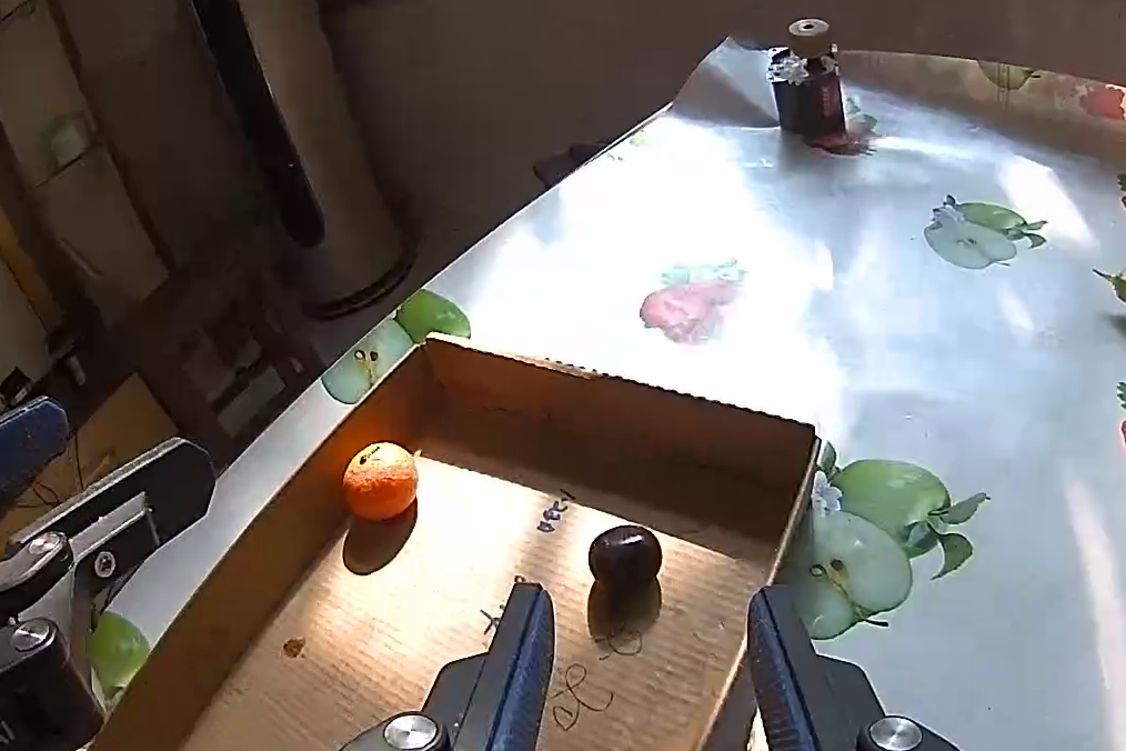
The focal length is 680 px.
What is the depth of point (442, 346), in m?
0.33
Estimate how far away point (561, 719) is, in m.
0.22
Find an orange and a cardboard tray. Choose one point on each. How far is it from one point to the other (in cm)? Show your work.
Orange: pixel (380, 478), depth ≈ 28.2 cm
Cardboard tray: pixel (324, 622), depth ≈ 26.2 cm
Offset in the image plane ≈ 6.5 cm
Depth offset = 28.2 - 26.2 = 2.0 cm
Straight-line distance = √(offset in the image plane² + depth offset²) = √(6.5² + 2.0²) = 6.8 cm
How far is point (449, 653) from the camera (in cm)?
24.5
